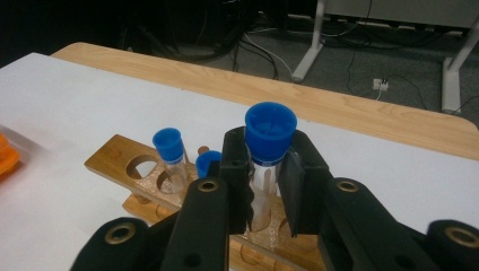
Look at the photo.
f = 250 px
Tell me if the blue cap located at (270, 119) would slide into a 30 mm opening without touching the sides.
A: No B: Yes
B

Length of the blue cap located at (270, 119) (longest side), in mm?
19 mm.

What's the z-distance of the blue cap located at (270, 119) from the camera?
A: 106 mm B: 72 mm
B

